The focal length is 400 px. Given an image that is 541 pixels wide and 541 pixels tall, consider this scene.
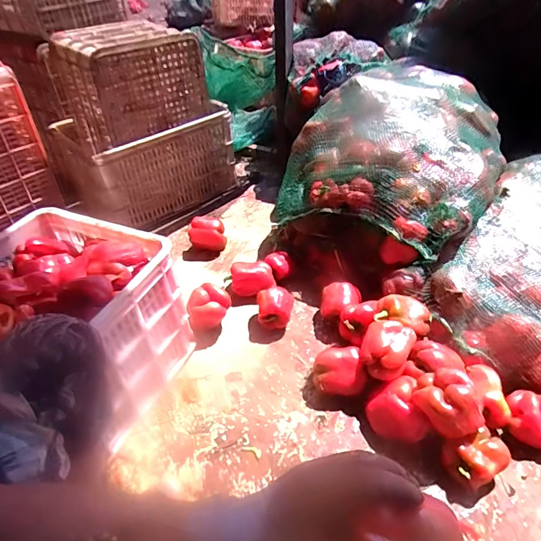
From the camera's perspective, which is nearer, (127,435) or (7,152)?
(127,435)

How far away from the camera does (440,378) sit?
0.700 m

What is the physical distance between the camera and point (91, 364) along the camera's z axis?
0.464 meters

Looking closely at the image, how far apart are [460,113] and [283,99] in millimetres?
672

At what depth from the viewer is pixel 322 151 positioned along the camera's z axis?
3.484 feet

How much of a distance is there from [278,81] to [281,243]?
26.32 inches

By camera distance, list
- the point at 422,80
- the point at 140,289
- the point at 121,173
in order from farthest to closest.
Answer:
the point at 121,173 → the point at 422,80 → the point at 140,289

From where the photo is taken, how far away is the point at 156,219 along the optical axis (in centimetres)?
144.4

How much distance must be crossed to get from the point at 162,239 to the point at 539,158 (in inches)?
40.74

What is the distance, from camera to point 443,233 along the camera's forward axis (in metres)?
0.898

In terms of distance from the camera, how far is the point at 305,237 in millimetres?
1139

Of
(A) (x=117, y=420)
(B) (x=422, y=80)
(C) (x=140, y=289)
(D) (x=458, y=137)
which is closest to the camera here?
(C) (x=140, y=289)

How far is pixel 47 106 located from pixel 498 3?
1.460 metres

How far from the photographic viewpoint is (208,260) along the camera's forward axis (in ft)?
4.002

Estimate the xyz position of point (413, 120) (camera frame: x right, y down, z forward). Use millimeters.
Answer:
(359, -377, 1014)

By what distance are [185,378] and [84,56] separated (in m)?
0.909

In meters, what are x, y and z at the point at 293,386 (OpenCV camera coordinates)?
(0.050, 0.247, 0.860)

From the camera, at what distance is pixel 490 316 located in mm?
837

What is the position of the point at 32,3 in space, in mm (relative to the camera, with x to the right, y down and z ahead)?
(-707, -791, 1201)

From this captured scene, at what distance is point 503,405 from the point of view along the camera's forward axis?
0.729 m

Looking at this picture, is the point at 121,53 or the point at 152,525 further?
the point at 121,53

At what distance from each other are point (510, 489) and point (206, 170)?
124.5 cm

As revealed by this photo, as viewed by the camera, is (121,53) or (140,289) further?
(121,53)
